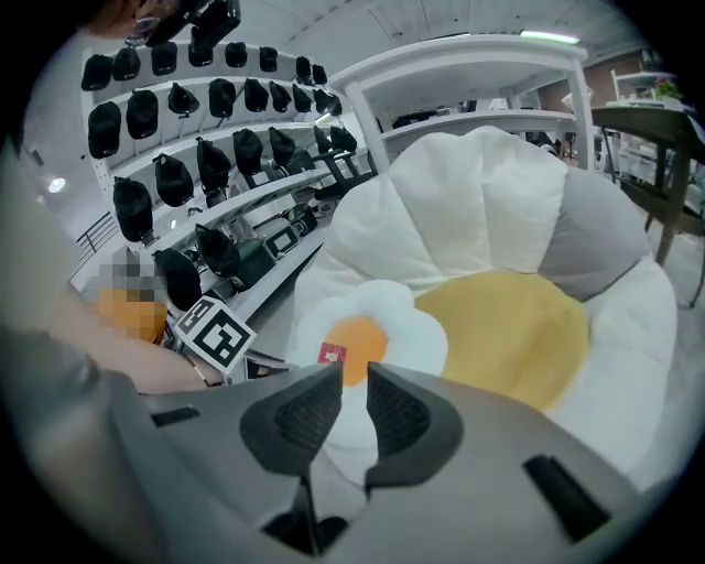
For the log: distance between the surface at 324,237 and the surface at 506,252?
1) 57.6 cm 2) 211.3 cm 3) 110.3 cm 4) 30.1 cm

3

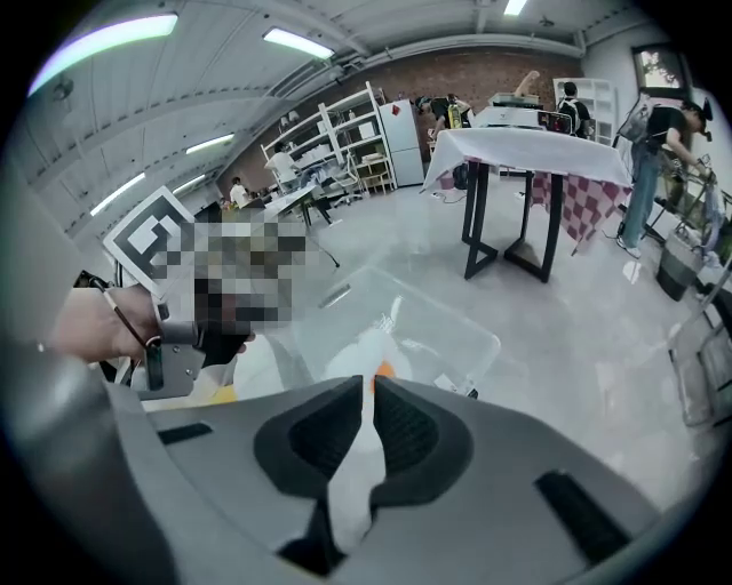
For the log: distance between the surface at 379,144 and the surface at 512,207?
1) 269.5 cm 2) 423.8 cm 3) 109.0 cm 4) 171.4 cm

1

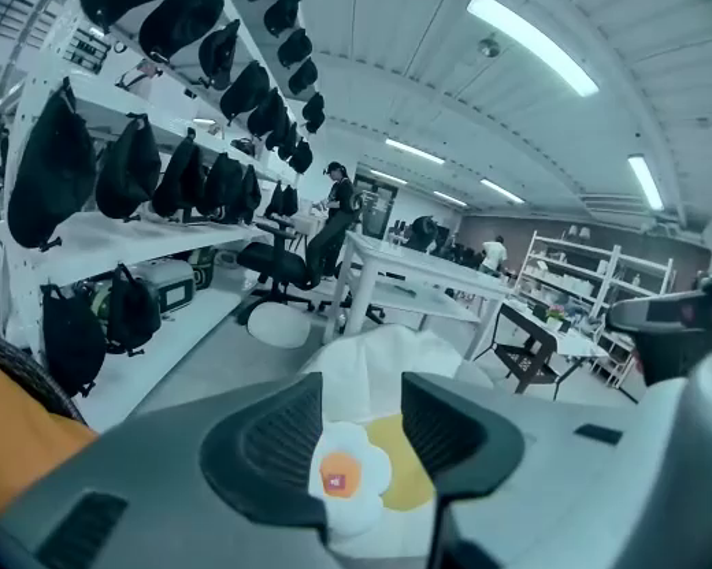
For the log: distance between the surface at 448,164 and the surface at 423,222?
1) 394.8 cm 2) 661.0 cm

1

